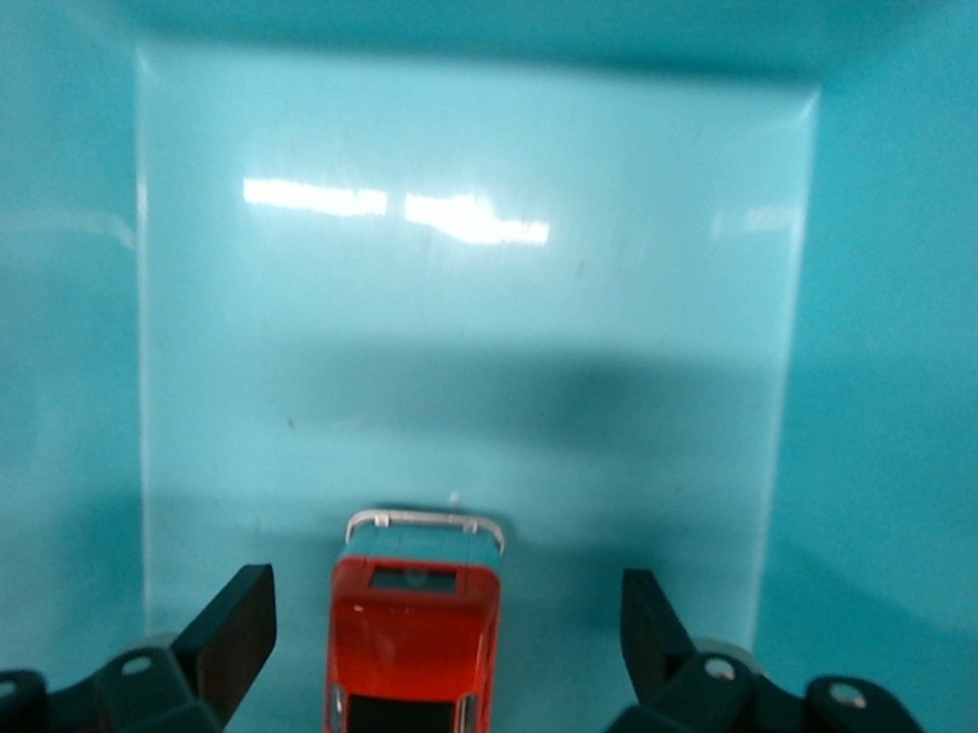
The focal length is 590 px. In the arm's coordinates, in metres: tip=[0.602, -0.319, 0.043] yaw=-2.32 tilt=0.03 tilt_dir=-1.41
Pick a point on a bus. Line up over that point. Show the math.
Bus: at (413, 629)
Going straight down, the gripper lands at: (453, 583)
Gap right in the image ≈ -0.010 m
Gap up in the image ≈ -0.007 m
Image right, in the arm's axes = (cos(yaw), sin(yaw)) = (cos(-2.32), sin(-2.32)) = (-0.681, -0.732)
Image up, in the arm's axes = (-sin(yaw), cos(yaw)) = (0.732, -0.681)
Move = gap right · image right + gap up · image up = -0.010 · (-0.681, -0.732) + (-0.007) · (0.732, -0.681) = (0.002, 0.012) m
Goal = tip + move = (0.602, -0.319) + (0.002, 0.012) = (0.604, -0.307) m
Distance to move = √(0.002² + 0.012²) = 0.012 m
Lined up before the move (within 0.02 m)? 0.012 < 0.02, so yes
